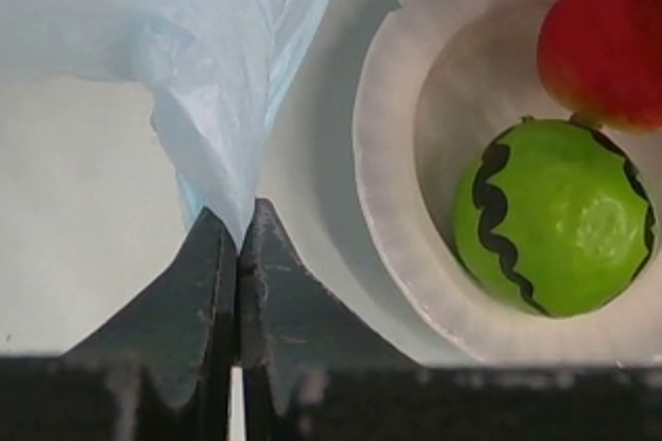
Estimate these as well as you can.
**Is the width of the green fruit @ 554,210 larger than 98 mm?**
No.

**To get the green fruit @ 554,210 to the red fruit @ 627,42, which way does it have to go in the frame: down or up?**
up

